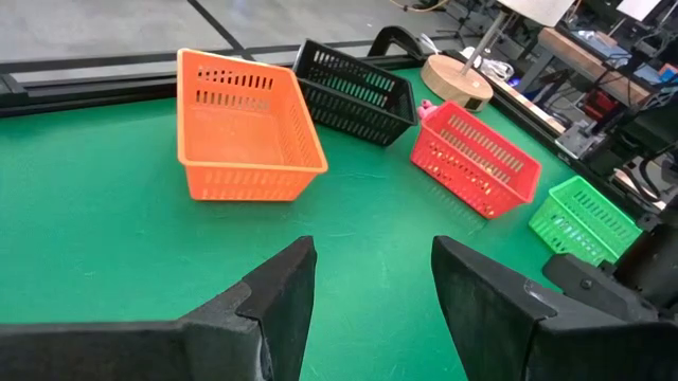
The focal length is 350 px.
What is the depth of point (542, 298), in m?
0.07
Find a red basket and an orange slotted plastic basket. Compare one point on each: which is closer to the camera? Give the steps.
Red basket: at (452, 164), depth ≈ 41.2 cm
Orange slotted plastic basket: at (250, 149), depth ≈ 35.1 cm
Comparison: 35.1 < 41.2
Closer: orange slotted plastic basket
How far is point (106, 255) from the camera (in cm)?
23.6
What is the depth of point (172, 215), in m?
0.28
